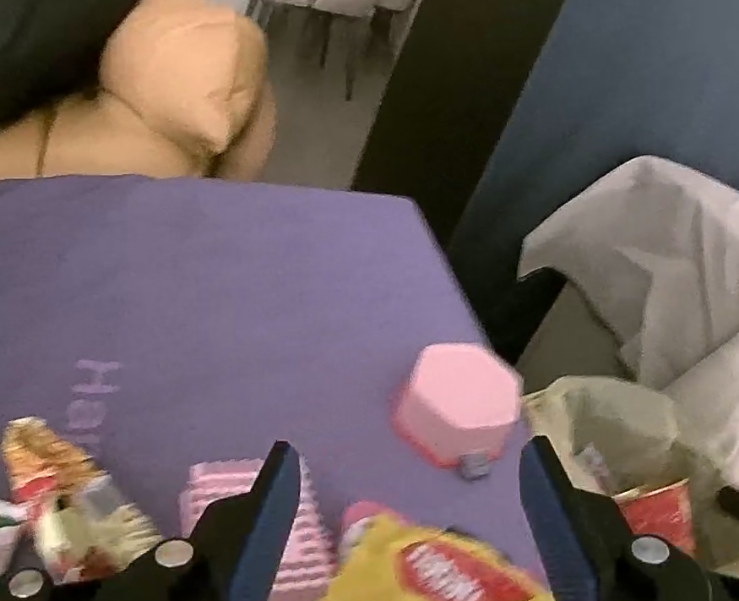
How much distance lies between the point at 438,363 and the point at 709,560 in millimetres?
294

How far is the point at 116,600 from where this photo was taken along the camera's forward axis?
67 millimetres

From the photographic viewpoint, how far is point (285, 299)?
33.4 cm

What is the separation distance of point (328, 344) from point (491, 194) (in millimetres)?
304

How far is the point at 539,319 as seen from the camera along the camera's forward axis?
679 mm

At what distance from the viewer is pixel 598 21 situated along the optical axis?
1.342 feet

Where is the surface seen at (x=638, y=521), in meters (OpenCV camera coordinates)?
(0.184, 0.151, 0.299)

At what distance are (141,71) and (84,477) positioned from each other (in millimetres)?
466

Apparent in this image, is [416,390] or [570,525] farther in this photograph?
[416,390]

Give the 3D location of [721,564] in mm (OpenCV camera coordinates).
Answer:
(274, 204, 298)

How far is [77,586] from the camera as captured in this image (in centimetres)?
7.0

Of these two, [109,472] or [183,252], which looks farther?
[183,252]

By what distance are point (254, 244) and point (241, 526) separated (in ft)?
0.99

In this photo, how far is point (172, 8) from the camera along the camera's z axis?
520 millimetres

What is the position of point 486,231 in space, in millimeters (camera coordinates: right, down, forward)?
(130, -78, 567)

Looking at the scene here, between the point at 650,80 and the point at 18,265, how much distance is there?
594 millimetres

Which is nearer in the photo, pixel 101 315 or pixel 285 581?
pixel 285 581

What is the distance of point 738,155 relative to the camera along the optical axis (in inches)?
21.07

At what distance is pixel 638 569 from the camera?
0.211ft

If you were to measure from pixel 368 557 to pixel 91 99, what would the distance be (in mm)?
634

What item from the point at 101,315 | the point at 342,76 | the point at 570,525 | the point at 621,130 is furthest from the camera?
the point at 342,76

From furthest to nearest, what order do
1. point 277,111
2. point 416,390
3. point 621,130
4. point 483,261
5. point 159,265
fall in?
point 277,111
point 483,261
point 621,130
point 159,265
point 416,390

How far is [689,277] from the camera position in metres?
0.42
